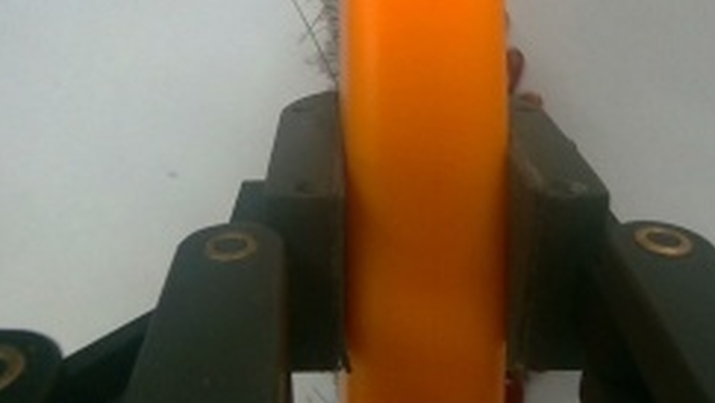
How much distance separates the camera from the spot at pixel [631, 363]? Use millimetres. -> Around 67 millimetres.
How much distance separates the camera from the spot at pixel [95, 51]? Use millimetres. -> Around 204 millimetres.
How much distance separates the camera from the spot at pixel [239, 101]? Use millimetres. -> Around 182 millimetres.
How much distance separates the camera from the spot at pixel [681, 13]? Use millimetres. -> Around 142 millimetres.
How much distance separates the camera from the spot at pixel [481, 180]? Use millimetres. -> Around 73 millimetres.
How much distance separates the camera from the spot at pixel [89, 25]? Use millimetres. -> Around 206 millimetres.
